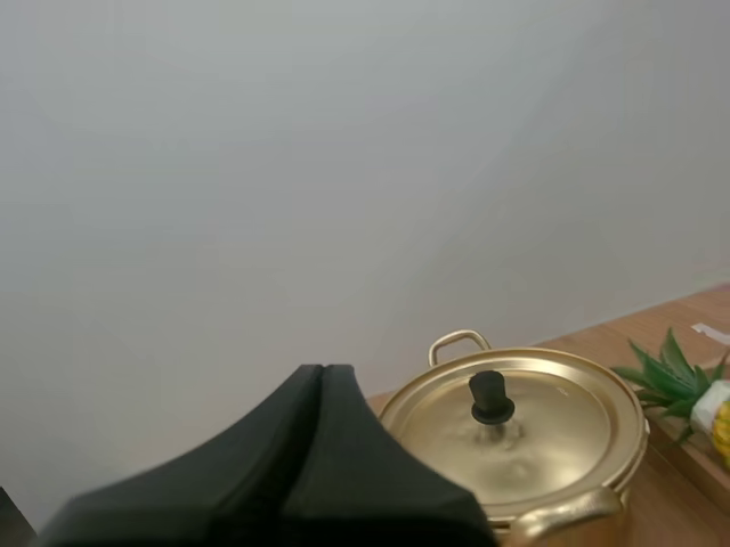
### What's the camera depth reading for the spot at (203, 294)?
47.5 cm.

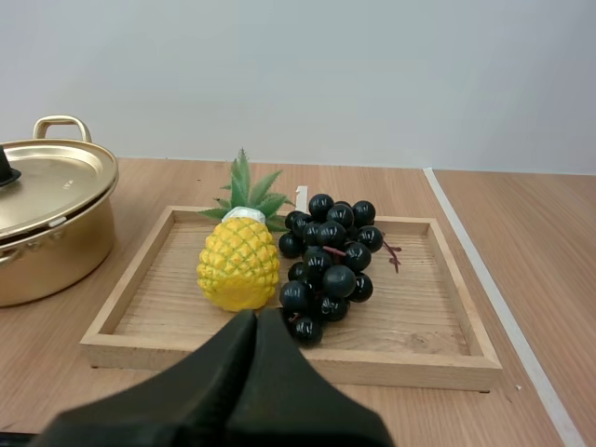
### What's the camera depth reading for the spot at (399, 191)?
43.3 cm.

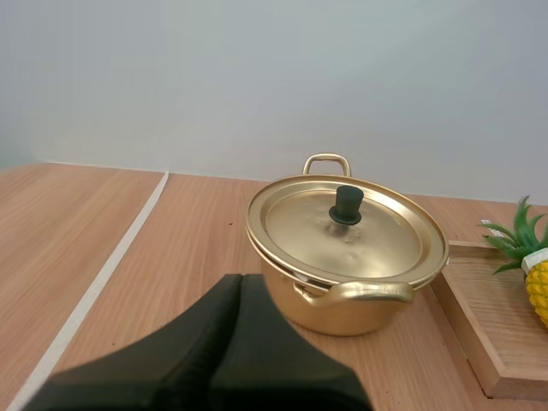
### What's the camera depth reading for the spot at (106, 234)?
36.0 cm.

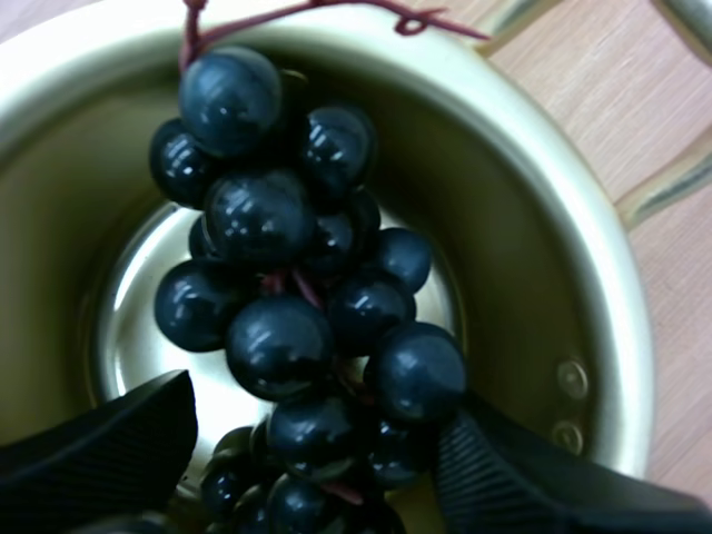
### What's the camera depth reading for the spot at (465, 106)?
8.7 cm.

